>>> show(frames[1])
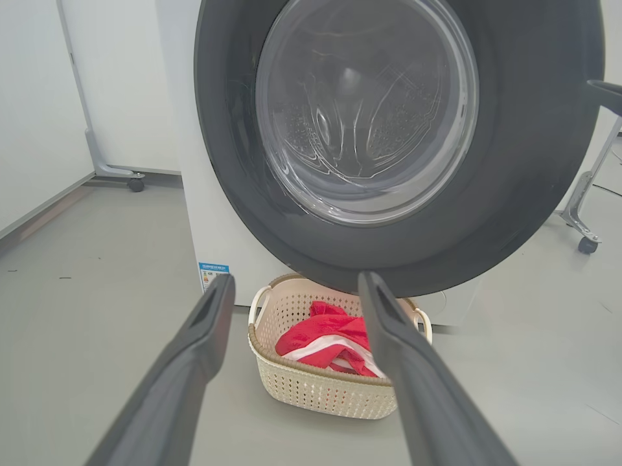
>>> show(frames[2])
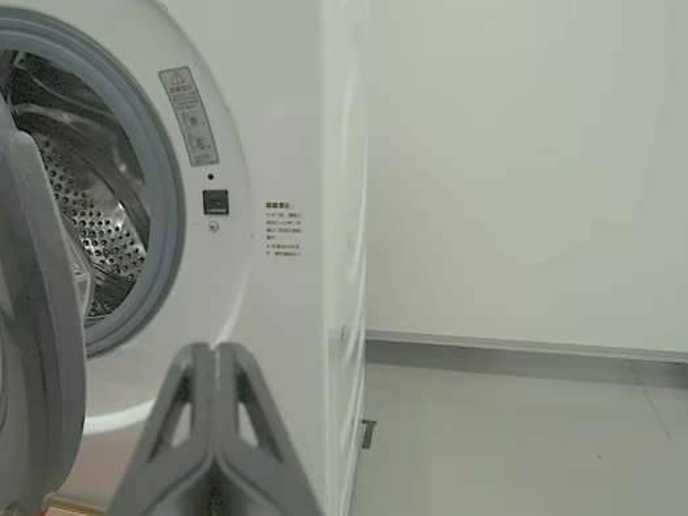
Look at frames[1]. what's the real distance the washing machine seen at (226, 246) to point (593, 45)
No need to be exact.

54 centimeters

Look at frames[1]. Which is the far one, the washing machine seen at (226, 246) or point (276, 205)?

The washing machine seen at (226, 246)

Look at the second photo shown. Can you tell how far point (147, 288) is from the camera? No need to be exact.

53 centimeters

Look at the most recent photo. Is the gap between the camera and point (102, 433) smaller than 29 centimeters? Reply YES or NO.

NO

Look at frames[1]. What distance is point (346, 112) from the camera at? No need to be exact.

48 centimeters

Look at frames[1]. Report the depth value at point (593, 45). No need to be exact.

24 centimeters

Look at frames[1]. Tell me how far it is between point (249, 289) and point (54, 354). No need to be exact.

38 centimeters

